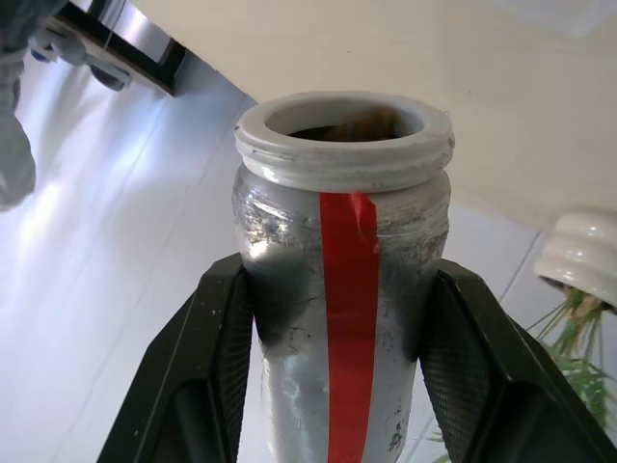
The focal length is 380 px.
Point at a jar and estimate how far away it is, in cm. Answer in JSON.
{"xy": [341, 222], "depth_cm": 6.4}
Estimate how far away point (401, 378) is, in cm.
8.6
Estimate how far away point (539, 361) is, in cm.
6.2
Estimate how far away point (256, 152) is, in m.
0.066
